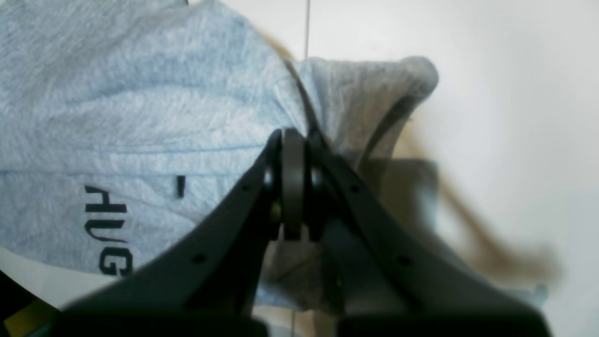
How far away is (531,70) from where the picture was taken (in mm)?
98

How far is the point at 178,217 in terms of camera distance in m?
0.158

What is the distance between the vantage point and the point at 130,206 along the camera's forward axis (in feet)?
0.548

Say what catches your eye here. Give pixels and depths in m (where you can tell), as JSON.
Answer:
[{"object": "table", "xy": [514, 94], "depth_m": 0.101}, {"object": "T-shirt", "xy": [140, 107]}]

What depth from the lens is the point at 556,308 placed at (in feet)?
0.375

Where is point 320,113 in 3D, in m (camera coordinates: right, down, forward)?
(0.009, -0.024, 0.111)

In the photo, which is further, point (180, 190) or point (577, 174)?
point (180, 190)

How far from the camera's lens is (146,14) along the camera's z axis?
143 mm

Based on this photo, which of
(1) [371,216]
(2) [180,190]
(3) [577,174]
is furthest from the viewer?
(2) [180,190]

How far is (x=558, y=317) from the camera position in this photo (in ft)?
0.377

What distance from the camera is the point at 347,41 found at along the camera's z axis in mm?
113

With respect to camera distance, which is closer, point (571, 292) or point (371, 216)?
point (371, 216)

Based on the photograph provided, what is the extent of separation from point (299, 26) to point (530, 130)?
10.7 centimetres

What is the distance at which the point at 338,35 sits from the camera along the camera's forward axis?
11.4 centimetres

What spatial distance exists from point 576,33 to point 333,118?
93 mm

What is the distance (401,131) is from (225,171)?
9.1 centimetres

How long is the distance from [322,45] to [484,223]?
4.29 inches

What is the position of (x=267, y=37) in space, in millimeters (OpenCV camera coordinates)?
(-16, -63, 122)
